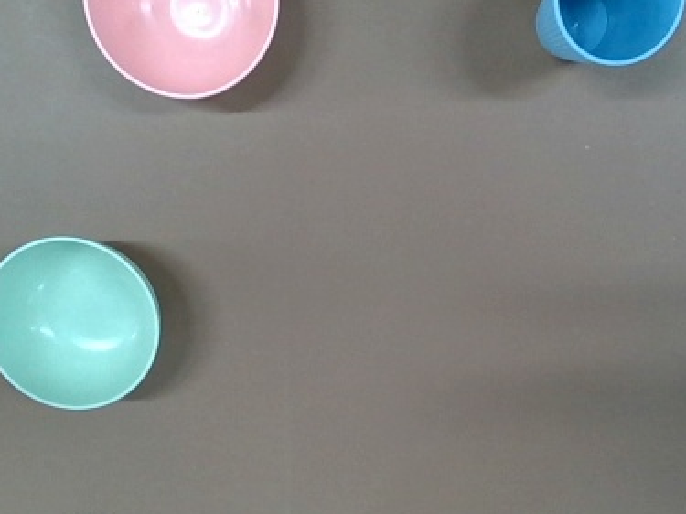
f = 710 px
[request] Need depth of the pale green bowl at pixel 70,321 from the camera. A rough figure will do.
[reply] It's roughly 23in from the lens.
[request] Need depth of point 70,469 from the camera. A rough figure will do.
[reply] It's roughly 24in from the lens.
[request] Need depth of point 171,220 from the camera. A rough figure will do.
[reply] It's roughly 23in from the lens.
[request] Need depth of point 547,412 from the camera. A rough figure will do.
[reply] It's roughly 24in from the lens.
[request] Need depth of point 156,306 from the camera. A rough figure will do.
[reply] It's roughly 22in from the lens.
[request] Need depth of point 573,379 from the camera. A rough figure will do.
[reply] It's roughly 23in from the lens.
